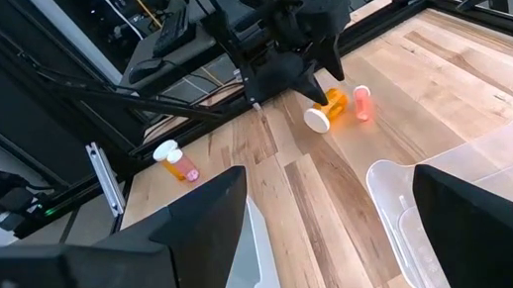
The separation between the fingertips and the orange bottle at [325, 109] measures 39.3 cm.
